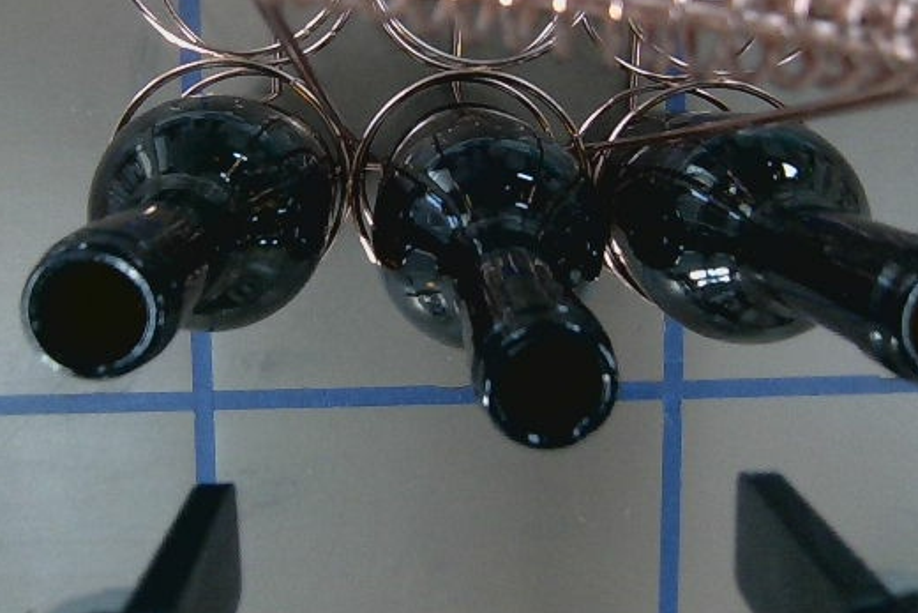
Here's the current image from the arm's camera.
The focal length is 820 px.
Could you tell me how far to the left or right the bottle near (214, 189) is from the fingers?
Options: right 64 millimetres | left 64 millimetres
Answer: left 64 millimetres
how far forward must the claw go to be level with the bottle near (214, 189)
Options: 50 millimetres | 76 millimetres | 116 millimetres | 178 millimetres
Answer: 50 millimetres
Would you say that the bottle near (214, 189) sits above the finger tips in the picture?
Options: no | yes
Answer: yes
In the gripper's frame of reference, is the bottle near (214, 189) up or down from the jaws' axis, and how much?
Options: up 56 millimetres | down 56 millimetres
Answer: up 56 millimetres
